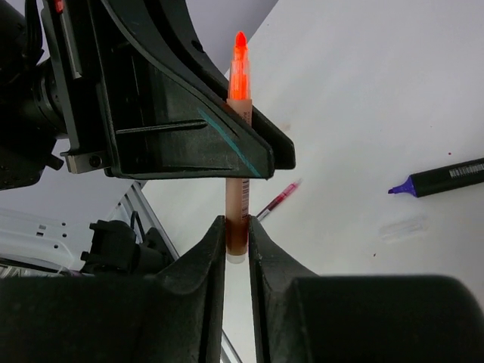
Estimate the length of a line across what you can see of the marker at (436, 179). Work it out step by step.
Real size ≈ 2.4 cm
Edge pixels: (434, 169), (439, 192)
Apparent size = sqrt((439 - 434)^2 + (192 - 169)^2) = 24 px
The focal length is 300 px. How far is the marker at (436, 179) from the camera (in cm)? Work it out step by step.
Depth = focal length * real size / apparent size = 300 * 2.4 / 24 = 30.0 cm
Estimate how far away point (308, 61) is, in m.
0.54
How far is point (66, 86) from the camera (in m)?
0.14
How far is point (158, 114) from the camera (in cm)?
13.9
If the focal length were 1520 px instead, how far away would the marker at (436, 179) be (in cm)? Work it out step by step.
Depth = focal length * real size / apparent size = 1520 * 2.4 / 24 = 152.0 cm
